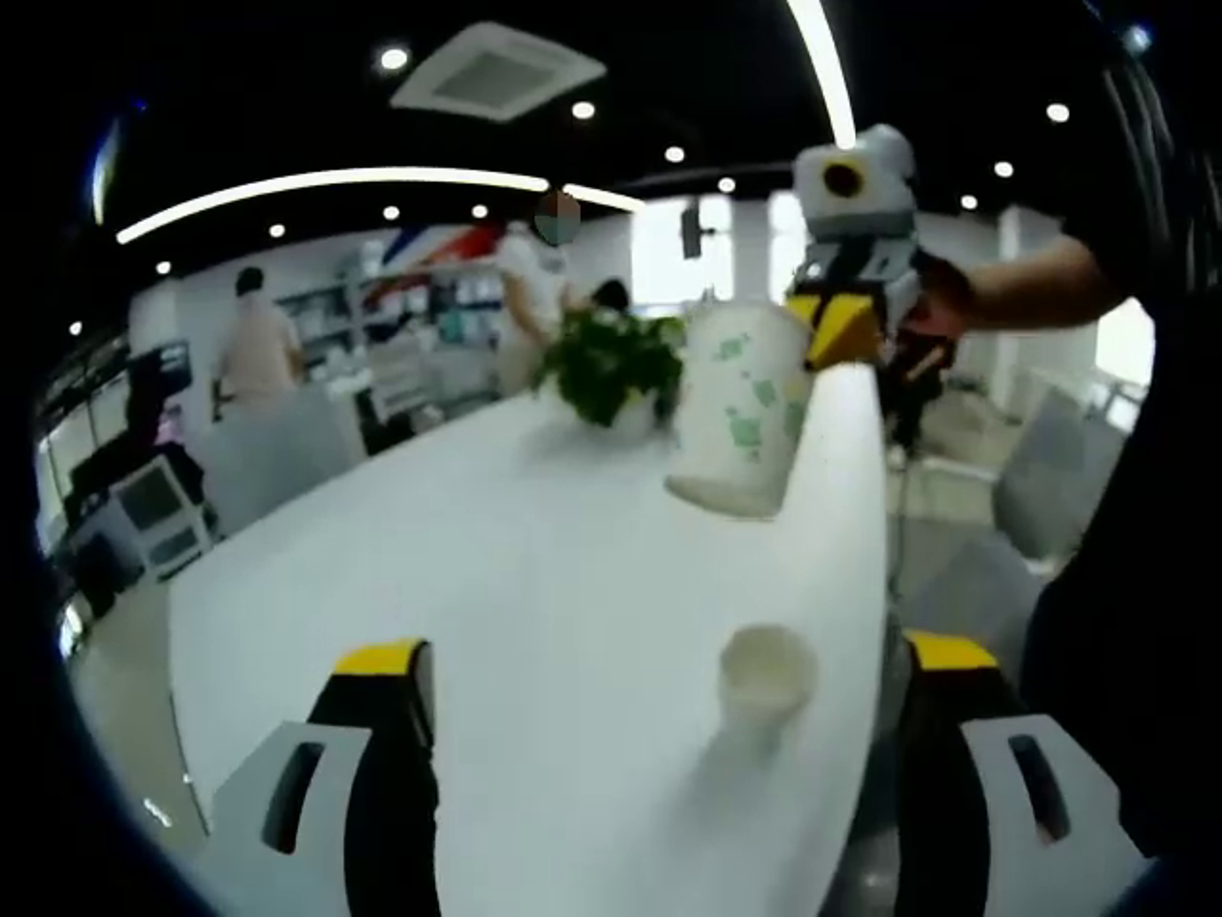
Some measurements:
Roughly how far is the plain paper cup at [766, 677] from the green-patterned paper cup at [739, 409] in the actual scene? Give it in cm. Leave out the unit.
19.4
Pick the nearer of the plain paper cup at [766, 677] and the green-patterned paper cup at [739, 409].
green-patterned paper cup
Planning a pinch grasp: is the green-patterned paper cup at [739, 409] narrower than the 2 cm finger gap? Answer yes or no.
no
